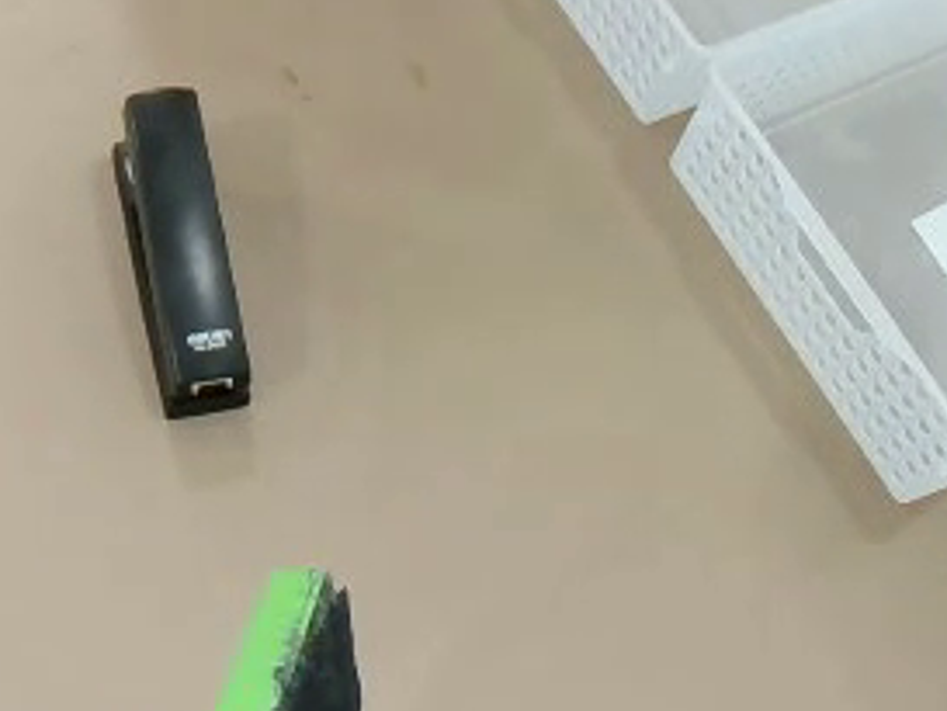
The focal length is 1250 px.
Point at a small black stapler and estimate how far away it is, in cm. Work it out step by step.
Position in the image: (168, 192)
Edges: (147, 96), (211, 412)
Apparent size = √((211 - 147)² + (412 - 96)²) = 322 px
Actual size ≈ 11.8 cm
Distance = focal length × actual size / apparent size = 1250 × 11.8 / 322 = 45.8 cm
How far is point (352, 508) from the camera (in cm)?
44.8
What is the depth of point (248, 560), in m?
0.422
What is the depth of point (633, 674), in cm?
45.7
